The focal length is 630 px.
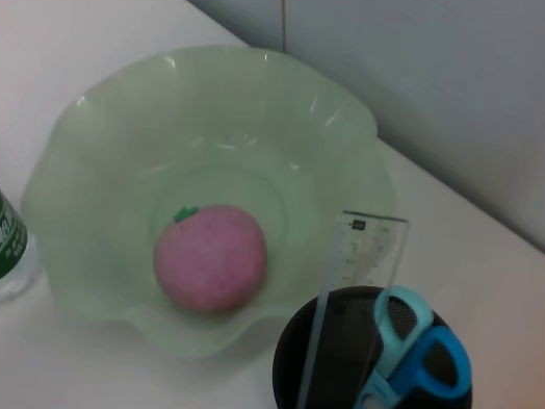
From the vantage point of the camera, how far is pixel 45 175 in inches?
14.92

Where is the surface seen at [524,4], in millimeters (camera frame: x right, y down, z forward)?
(127, -101, 324)

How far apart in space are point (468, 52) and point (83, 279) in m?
0.258

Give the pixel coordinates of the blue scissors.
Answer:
(413, 354)

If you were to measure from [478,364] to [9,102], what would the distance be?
37.9 cm

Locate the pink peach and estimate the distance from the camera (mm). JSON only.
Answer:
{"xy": [210, 258], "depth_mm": 347}

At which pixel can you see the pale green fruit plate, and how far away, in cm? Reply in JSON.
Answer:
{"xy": [92, 155], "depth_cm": 40.6}

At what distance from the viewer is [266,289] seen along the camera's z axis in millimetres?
393

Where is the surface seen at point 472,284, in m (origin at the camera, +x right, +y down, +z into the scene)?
(0.126, 0.050, 0.396)

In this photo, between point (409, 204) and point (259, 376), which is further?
point (409, 204)

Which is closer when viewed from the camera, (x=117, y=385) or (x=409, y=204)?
(x=117, y=385)

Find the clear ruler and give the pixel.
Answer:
(345, 312)

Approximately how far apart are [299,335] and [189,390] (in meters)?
0.113

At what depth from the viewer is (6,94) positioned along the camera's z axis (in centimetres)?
48.6

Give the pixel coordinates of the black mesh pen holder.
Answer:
[293, 375]

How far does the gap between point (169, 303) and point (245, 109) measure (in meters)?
0.143

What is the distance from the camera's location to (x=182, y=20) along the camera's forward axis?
20.66 inches

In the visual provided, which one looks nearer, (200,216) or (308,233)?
(200,216)

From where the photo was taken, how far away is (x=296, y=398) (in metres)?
0.281

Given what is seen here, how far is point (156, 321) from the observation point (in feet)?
1.126

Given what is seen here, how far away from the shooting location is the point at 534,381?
36.4 centimetres

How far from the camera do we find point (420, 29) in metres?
0.386
